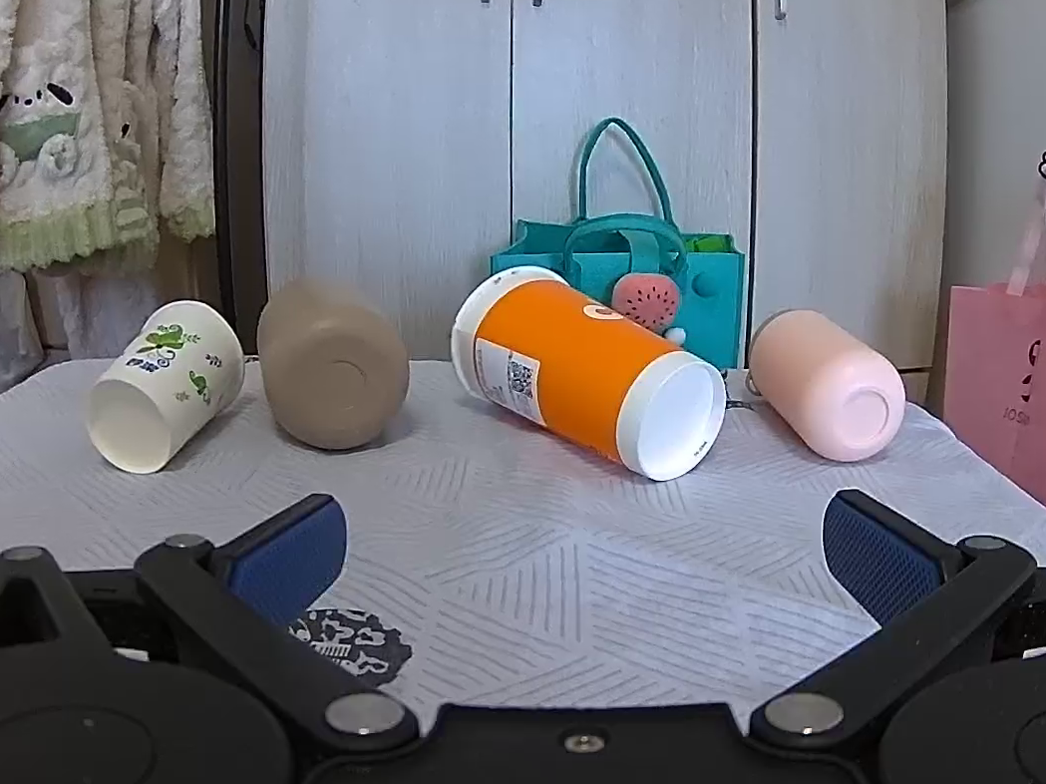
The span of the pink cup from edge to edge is 6 cm.
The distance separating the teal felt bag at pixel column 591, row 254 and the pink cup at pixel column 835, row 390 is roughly 52 cm.
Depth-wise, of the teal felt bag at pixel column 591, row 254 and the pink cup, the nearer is the pink cup.
